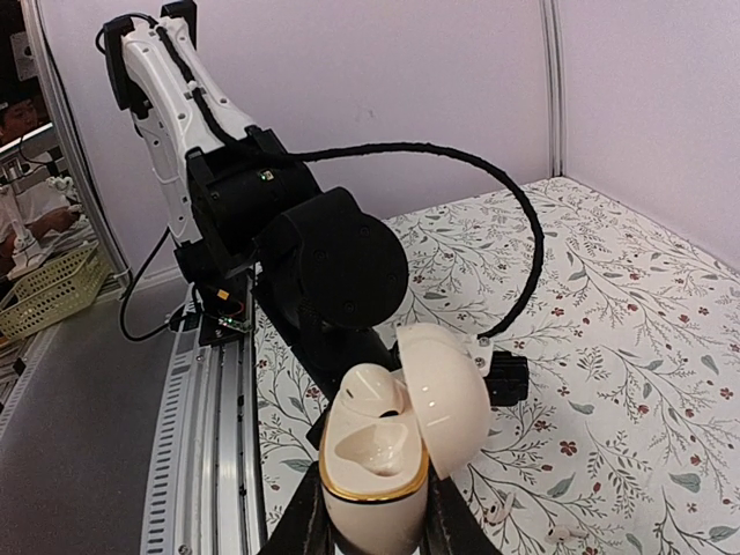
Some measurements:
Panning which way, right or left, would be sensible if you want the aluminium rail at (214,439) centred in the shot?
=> Left.
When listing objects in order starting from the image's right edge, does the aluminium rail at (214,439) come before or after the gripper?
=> After.
